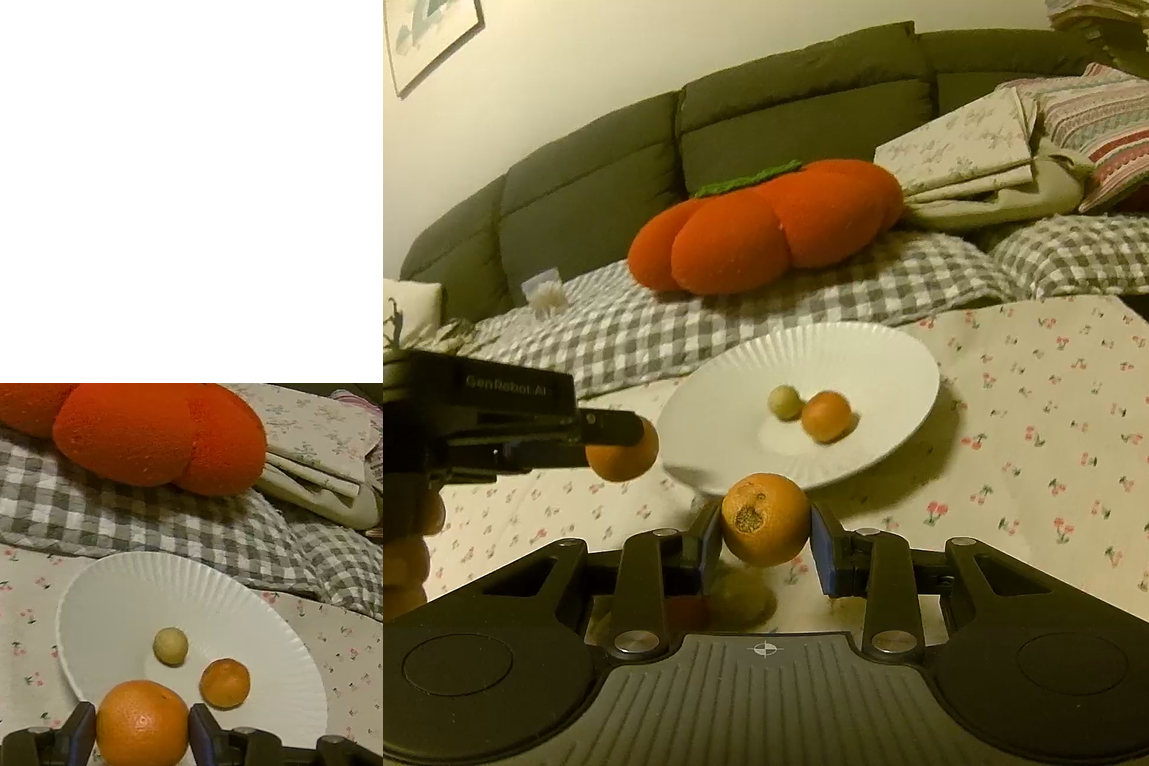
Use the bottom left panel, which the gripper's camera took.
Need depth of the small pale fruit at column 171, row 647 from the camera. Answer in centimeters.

roughly 30.1cm

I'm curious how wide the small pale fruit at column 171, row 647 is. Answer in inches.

roughly 1.0in

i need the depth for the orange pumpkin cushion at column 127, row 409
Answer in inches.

roughly 12.5in

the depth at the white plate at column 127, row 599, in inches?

roughly 12.3in

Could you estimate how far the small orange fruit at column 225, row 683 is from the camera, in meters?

roughly 0.281m

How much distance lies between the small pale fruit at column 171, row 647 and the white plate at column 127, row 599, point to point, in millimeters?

roughly 50mm

